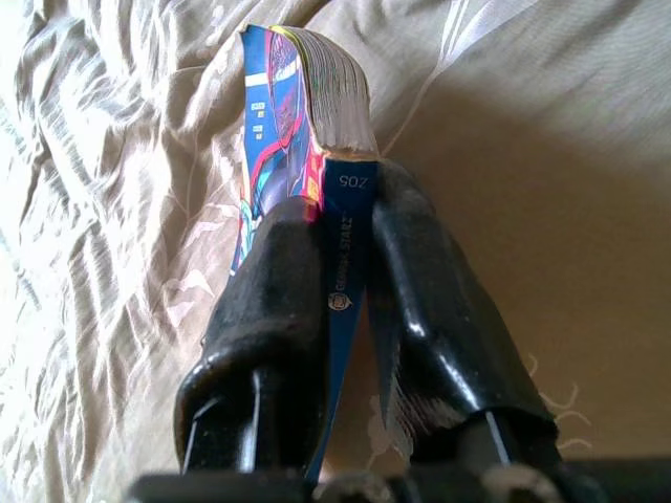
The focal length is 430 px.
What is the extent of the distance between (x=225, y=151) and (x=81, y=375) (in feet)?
0.929

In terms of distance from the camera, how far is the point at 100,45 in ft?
1.236

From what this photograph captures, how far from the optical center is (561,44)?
0.456ft

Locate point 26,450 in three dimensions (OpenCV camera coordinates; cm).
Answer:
(-35.0, 23.3, 47.9)

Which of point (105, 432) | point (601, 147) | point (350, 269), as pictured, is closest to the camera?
point (350, 269)

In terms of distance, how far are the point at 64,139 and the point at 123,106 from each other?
114 millimetres

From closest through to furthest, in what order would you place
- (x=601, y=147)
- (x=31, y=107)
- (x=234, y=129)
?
(x=601, y=147), (x=234, y=129), (x=31, y=107)

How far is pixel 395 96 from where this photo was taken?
0.604 feet

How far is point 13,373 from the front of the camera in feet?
1.660

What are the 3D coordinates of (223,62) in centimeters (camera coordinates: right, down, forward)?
(-7.1, -12.1, 27.1)

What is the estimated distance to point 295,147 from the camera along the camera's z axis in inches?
4.79

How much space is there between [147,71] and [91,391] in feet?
0.952

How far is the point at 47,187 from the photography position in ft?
1.450

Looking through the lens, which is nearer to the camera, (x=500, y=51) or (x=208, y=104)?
(x=500, y=51)

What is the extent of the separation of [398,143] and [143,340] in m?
0.264

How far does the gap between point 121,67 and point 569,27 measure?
34.6 centimetres

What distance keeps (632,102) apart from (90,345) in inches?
17.05

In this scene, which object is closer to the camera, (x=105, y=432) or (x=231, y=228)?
(x=231, y=228)

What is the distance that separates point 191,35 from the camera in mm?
292

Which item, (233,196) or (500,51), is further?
(233,196)

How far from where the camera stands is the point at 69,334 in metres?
0.415

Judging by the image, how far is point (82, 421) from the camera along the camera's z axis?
15.72 inches

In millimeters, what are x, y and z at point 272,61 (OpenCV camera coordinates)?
(-24, -74, 165)
